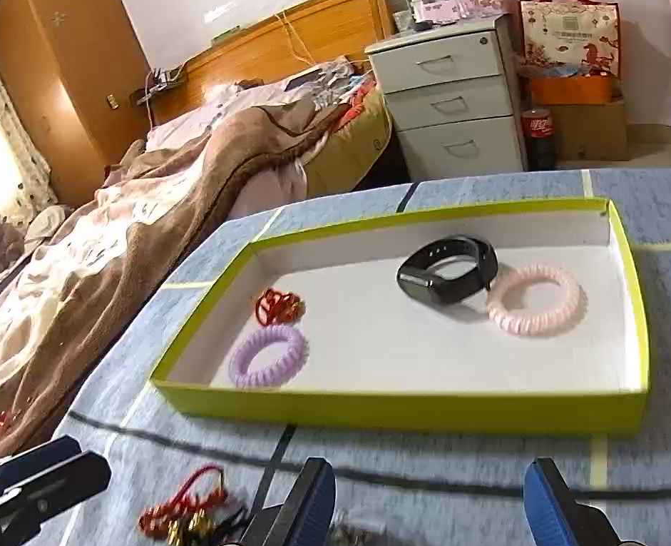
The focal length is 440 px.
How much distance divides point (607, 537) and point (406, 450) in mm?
126

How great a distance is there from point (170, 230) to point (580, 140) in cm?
132.2

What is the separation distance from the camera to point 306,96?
143.2 centimetres

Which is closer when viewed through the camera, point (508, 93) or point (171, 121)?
point (508, 93)

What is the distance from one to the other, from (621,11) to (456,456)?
1.713 m

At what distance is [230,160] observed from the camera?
2.900 ft

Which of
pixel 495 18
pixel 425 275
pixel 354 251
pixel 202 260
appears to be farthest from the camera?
pixel 495 18

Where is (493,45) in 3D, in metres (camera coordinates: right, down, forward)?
(0.397, -0.665, 1.069)

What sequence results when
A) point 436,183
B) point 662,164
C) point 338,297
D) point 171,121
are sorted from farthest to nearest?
1. point 171,121
2. point 662,164
3. point 436,183
4. point 338,297

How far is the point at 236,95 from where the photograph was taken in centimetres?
177.9

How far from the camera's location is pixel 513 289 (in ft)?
0.771

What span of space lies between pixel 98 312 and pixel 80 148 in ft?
6.065

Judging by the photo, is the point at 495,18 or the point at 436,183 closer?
the point at 436,183

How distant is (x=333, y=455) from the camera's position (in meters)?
0.198

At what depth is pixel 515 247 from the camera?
0.272 metres

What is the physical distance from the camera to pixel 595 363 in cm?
17.6

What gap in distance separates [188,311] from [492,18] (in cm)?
121.3

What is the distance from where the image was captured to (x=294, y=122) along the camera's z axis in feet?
4.271

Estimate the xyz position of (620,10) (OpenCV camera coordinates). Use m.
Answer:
(0.928, -1.031, 1.141)

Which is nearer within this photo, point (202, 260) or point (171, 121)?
point (202, 260)

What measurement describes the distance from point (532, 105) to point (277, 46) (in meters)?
1.093

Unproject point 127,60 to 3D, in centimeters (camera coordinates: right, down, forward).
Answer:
(-122.5, -124.3, 209.4)

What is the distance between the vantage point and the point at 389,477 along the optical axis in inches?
6.91
